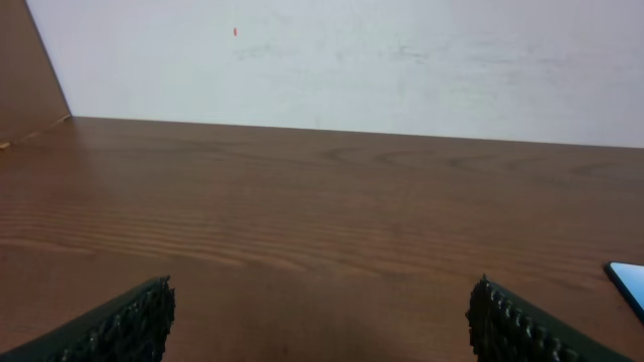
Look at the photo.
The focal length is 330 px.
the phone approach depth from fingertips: 0.176m
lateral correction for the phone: right
